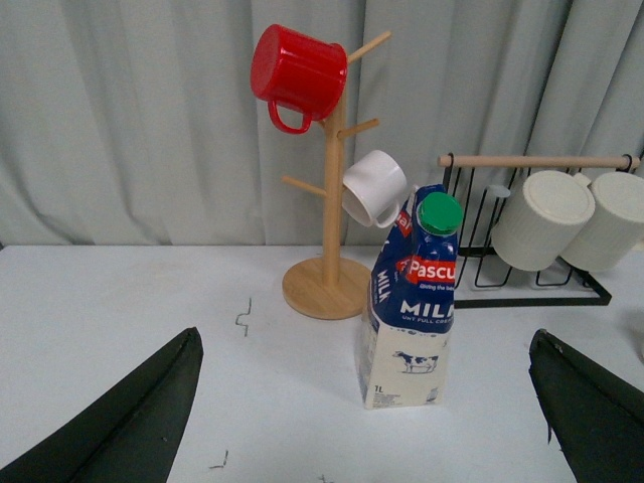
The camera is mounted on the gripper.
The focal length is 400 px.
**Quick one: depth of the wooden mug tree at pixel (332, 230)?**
Around 19 inches.

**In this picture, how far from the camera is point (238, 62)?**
Around 18 inches.

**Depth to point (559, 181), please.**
Around 17 inches.

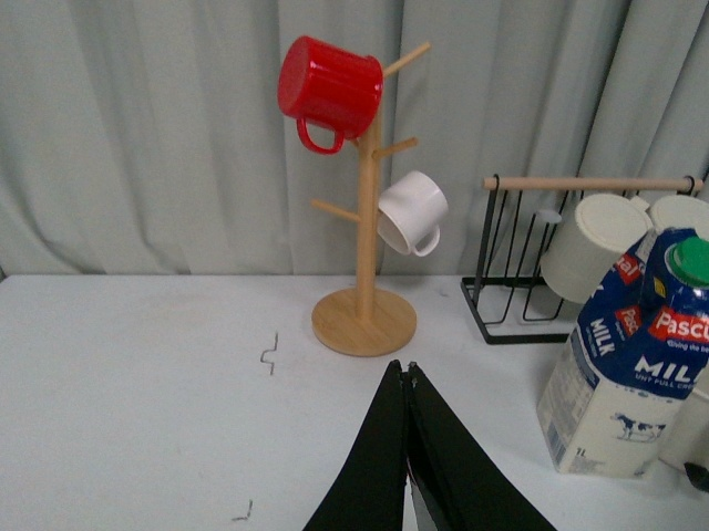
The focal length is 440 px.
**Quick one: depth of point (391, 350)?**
Around 19 inches.

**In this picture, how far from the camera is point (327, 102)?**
Around 14 inches.

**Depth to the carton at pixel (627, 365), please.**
Around 11 inches.

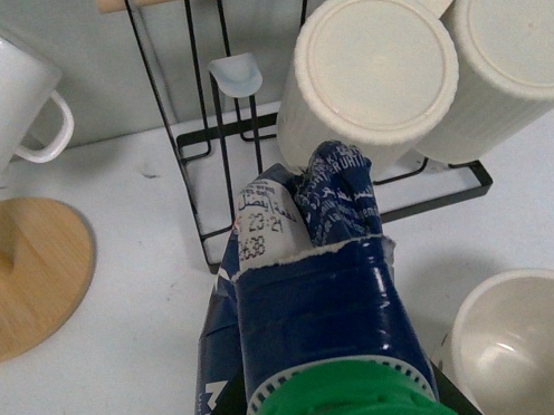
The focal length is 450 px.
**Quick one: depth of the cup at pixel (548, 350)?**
Around 10 inches.

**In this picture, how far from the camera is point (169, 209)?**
Around 14 inches.

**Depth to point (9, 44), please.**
Around 8 inches.

